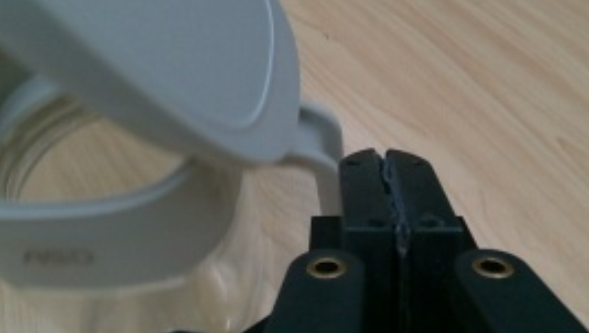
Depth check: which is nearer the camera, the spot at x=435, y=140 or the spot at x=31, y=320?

the spot at x=31, y=320

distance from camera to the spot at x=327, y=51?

approx. 30.7 cm

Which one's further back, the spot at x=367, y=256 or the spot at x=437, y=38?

the spot at x=437, y=38

